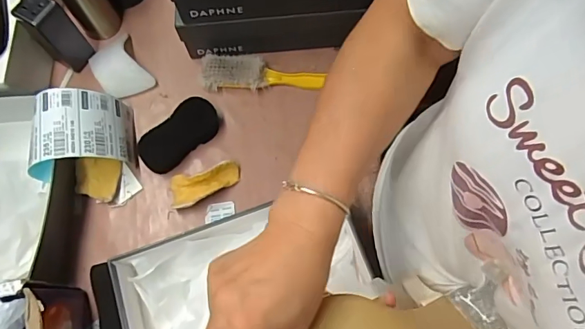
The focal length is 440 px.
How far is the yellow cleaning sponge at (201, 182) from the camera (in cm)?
63.6
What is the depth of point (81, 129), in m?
0.583
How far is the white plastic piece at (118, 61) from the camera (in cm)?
70.2
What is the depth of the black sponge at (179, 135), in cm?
66.2
